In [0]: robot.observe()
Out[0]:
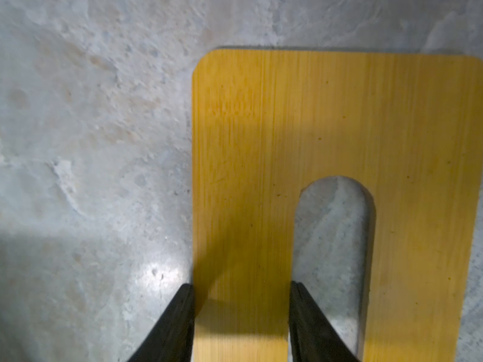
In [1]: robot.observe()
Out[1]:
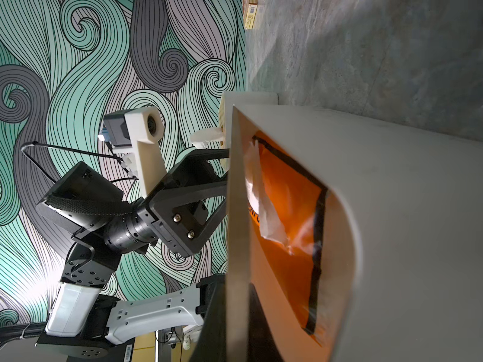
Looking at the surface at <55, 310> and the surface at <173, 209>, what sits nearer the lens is the surface at <173, 209>.
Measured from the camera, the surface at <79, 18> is 58.2cm away.
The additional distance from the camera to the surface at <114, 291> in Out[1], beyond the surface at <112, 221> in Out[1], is 47.4cm.
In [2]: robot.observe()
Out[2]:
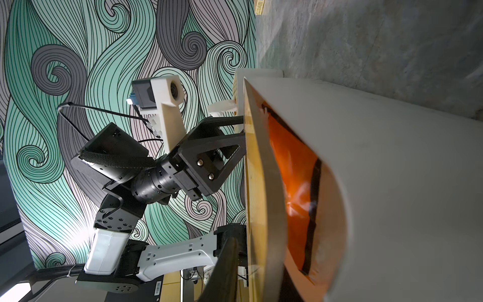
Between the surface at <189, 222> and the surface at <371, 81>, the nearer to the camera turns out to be the surface at <371, 81>.
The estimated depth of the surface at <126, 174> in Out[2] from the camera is 24.8cm.
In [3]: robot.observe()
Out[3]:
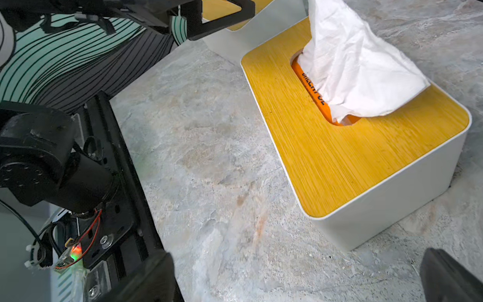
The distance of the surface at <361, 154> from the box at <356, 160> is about 0.6cm.
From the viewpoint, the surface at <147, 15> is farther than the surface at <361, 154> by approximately 3.4cm.
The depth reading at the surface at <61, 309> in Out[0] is 9.6cm.
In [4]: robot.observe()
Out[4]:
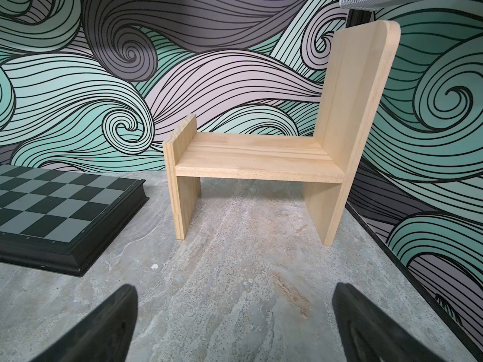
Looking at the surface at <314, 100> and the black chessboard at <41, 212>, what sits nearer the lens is the black chessboard at <41, 212>.
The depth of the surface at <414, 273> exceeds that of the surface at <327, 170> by 8.1cm.
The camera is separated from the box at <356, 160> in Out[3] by 16.9cm.
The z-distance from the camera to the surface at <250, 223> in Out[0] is 8.9cm.
